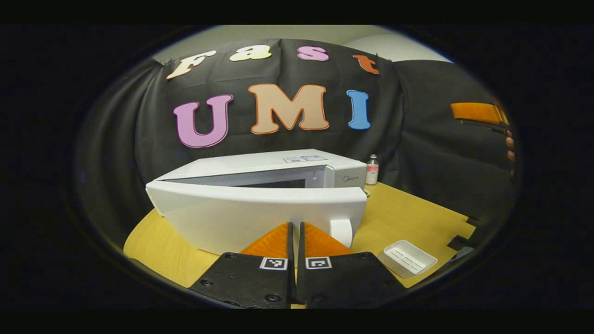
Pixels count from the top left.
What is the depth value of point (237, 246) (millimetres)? That's 185 millimetres.
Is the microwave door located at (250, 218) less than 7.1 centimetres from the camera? No
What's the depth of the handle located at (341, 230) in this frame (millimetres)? 141 millimetres, roughly.
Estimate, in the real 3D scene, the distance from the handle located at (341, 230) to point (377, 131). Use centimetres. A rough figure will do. 70 centimetres
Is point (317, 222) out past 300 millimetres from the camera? No
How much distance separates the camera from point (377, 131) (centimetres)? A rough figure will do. It's 66 centimetres away.
